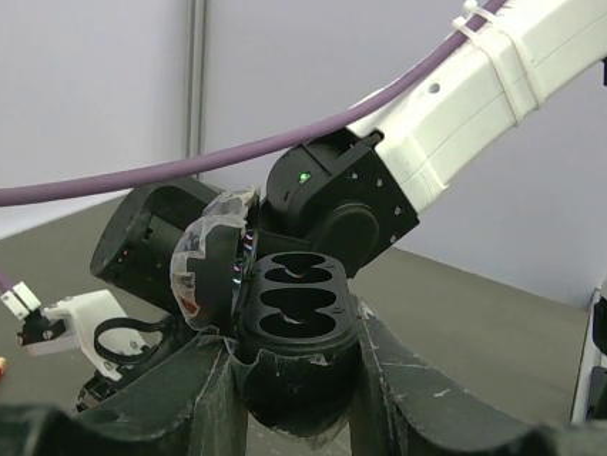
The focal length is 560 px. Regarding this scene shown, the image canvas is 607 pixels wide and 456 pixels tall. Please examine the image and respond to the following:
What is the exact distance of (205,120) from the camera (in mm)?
1051

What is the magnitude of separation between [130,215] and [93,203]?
2.103 ft

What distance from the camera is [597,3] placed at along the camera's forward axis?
0.293m

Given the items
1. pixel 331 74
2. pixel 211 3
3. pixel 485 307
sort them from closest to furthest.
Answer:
pixel 485 307
pixel 331 74
pixel 211 3

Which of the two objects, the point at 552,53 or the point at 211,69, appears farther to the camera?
the point at 211,69

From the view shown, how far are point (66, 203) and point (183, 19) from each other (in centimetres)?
37.9

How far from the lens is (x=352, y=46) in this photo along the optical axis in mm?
866

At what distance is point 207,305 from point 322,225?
161 millimetres

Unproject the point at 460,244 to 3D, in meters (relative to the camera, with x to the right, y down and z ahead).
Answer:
(0.247, 0.026, 0.880)

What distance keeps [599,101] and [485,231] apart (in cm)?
23.7

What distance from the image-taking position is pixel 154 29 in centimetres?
91.3

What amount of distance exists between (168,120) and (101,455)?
102.4 cm

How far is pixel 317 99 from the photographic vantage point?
36.34 inches

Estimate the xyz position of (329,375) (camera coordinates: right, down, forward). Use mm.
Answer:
(4, 25, 94)

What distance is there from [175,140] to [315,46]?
0.321m

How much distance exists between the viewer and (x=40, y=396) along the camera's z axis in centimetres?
48.6

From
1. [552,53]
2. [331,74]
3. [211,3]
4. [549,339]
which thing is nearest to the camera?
[552,53]

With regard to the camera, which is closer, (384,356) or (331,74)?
(384,356)

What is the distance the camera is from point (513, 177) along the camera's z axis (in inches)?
31.87

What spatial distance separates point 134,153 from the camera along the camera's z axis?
0.952 metres

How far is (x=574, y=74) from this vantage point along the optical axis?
0.308 m

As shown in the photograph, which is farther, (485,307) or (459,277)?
(459,277)

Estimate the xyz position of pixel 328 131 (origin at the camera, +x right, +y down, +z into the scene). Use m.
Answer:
(0.014, -0.054, 0.313)
